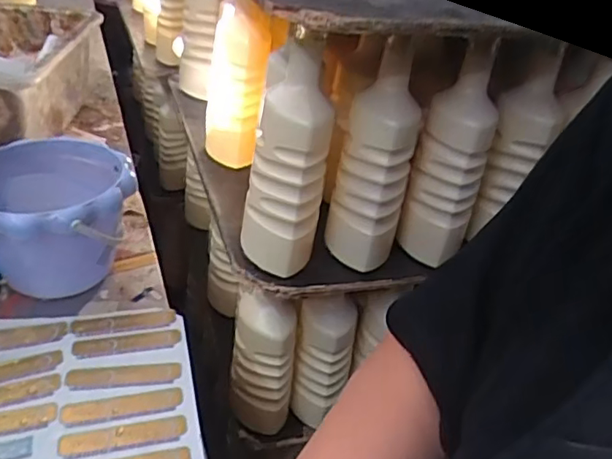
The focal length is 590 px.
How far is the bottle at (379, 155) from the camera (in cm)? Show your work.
Opposite edges: (404, 35), (350, 268)
Actual size ≈ 23.7 cm
Size in pixels = sqrt((404 - 350)^2 + (268 - 35)^2) = 239 px
Depth = focal length * actual size / size in pixels = 590 * 23.7 / 239 = 58.5 cm
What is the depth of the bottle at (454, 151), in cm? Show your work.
Opposite edges: (487, 36), (422, 264)
Actual size ≈ 24.4 cm
Size in pixels = sqrt((487 - 422)^2 + (264 - 36)^2) = 237 px
Depth = focal length * actual size / size in pixels = 590 * 24.4 / 237 = 60.7 cm
